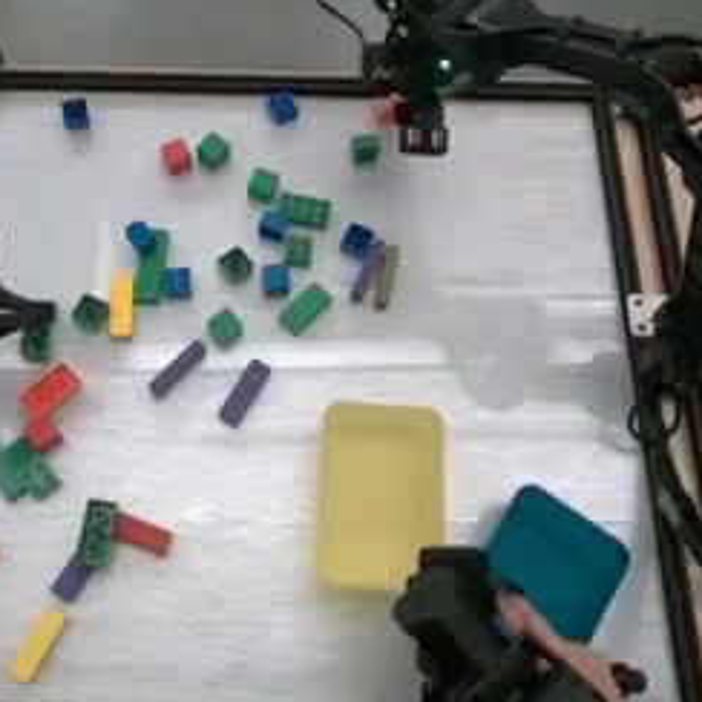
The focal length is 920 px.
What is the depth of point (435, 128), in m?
1.04
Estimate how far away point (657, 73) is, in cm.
74.0
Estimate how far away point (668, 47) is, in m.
0.75
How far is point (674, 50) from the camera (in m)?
0.75
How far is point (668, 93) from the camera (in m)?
0.74
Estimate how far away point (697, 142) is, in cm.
72.9
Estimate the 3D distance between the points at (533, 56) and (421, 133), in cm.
20.3
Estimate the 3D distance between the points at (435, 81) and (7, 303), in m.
0.50
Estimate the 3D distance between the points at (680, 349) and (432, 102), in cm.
37.2
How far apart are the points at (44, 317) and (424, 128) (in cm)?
46.7
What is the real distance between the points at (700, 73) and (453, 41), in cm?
22.4
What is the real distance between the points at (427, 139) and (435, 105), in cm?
4.9
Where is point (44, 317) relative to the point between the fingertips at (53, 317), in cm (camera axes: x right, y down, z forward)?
-0.7, -0.1, -0.7
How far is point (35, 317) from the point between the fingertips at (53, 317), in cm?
1.7
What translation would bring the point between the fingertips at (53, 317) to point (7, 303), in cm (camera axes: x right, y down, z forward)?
-4.2, -1.5, -1.0
